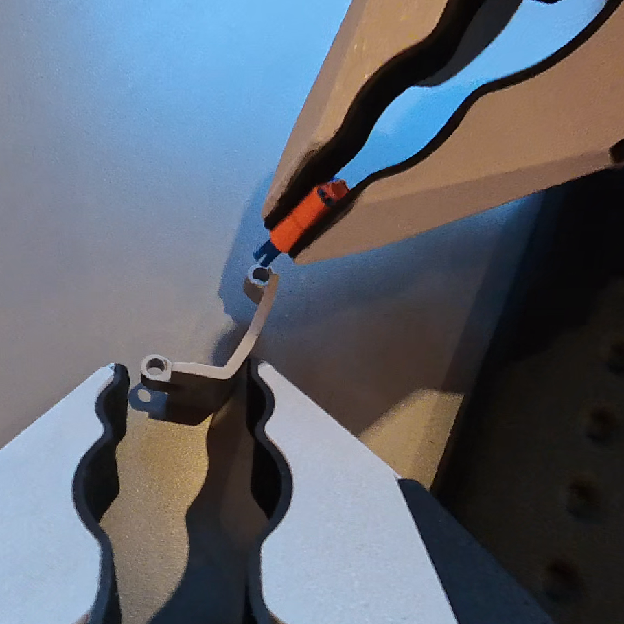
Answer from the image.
Distance from camera to the grey bent beam seen at (194,370): does it exceed 7 centimetres?
yes
The grey bent beam seen at (194,370) is how far from the orange connector seen at (304,212)?
They're about 4.5 centimetres apart.
Guess how far the grey table seen at (101,81) is from the lens.
Close to 19.2 centimetres.
How far from the camera would you say the orange connector seen at (304,212) is?
The depth is 14.0 centimetres.
Depth reading at the spot at (283,560)?
It's roughly 7.5 centimetres from the lens.
Check if the spot at (424,361) is closer to camera than the spot at (107,386).
no
how far away is the spot at (66,225) from the grey table seen at (101,81)
About 5.7 centimetres, straight-line.
Next: the spot at (152,270) or the spot at (491,174), which is closer to the camera?
Closer: the spot at (491,174)
